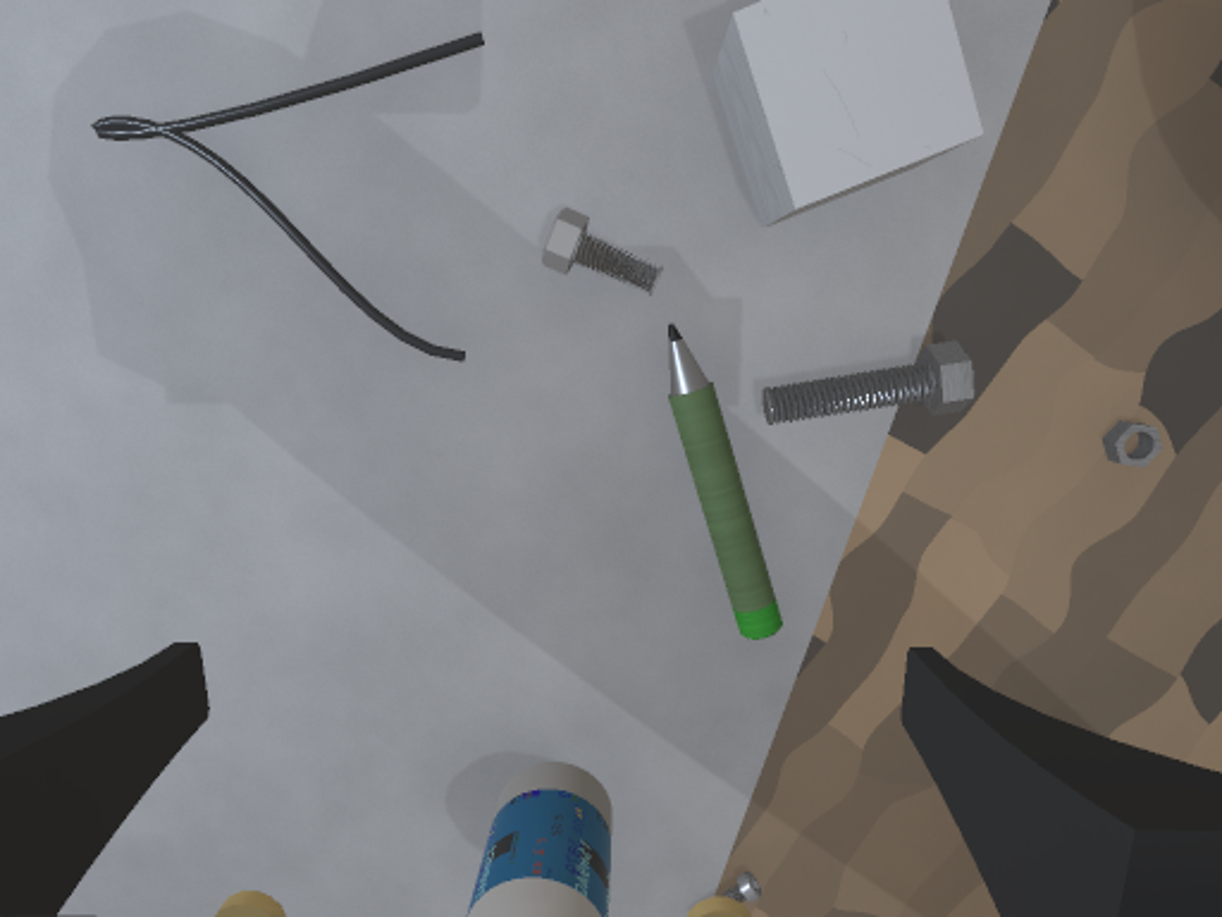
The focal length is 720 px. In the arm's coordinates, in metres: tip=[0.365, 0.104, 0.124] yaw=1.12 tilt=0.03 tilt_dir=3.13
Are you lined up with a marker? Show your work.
Marker: pixel (721, 493)
Where the gripper would land: (598, 466)
Offset right in the image ≈ 0.038 m
Offset up in the image ≈ -0.005 m
Image right, in the arm's axes = (cos(yaw), sin(yaw)) = (cos(1.12), sin(1.12)) = (0.436, 0.900)
Image up, in the arm's axes = (-sin(yaw), cos(yaw)) = (-0.900, 0.436)
Move = offset right × image right + offset up × image up = 0.038 × (0.436, 0.900) + (-0.005) × (-0.900, 0.436) = (0.021, 0.032) m
Target = tip + move = (0.365, 0.104) + (0.021, 0.032) = (0.386, 0.136) m
Length of the move = √(0.021² + 0.032²) = 0.038 m
Lined up (within 0.02 m)? 0.038 ≥ 0.02, so no
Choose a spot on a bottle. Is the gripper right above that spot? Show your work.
Bottle: pixel (547, 846)
Where the gripper would land: (598, 466)
Offset right in the image ≈ -0.014 m
Offset up in the image ≈ -0.108 m
Image right, in the arm's axes = (cos(yaw), sin(yaw)) = (cos(1.12), sin(1.12)) = (0.436, 0.900)
Image up, in the arm's axes = (-sin(yaw), cos(yaw)) = (-0.900, 0.436)
Move = offset right × image right + offset up × image up = -0.014 × (0.436, 0.900) + (-0.108) × (-0.900, 0.436) = (0.091, -0.060) m
Target = tip + move = (0.365, 0.104) + (0.091, -0.060) = (0.456, 0.044) m
Length of the move = √(0.091² + (-0.060)²) = 0.109 m
Lined up (within 0.02 m)? 0.109 ≥ 0.02, so no
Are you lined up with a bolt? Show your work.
Bolt: pixel (593, 254)
Where the gripper would land: (598, 466)
Offset right in the image ≈ -0.001 m
Offset up in the image ≈ 0.066 m
Image right, in the arm's axes = (cos(yaw), sin(yaw)) = (cos(1.12), sin(1.12)) = (0.436, 0.900)
Image up, in the arm's axes = (-sin(yaw), cos(yaw)) = (-0.900, 0.436)
Move = offset right × image right + offset up × image up = -0.001 × (0.436, 0.900) + 0.066 × (-0.900, 0.436) = (-0.060, 0.028) m
Target = tip + move = (0.365, 0.104) + (-0.060, 0.028) = (0.305, 0.132) m
Length of the move = √((-0.060)² + 0.028²) = 0.066 m
Lined up (within 0.02 m)? 0.066 ≥ 0.02, so no
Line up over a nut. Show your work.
Nut: pixel (1144, 447)
Where the gripper would land: (598, 466)
Offset right in the image ≈ 0.171 m
Offset up in the image ≈ 0.008 m
Image right, in the arm's axes = (cos(yaw), sin(yaw)) = (cos(1.12), sin(1.12)) = (0.436, 0.900)
Image up, in the arm's axes = (-sin(yaw), cos(yaw)) = (-0.900, 0.436)
Move = offset right × image right + offset up × image up = 0.171 × (0.436, 0.900) + 0.008 × (-0.900, 0.436) = (0.067, 0.157) m
Target = tip + move = (0.365, 0.104) + (0.067, 0.157) = (0.432, 0.261) m
Length of the move = √(0.067² + 0.157²) = 0.171 m
Already lined up (within 0.02 m)? 0.171 ≥ 0.02, so no
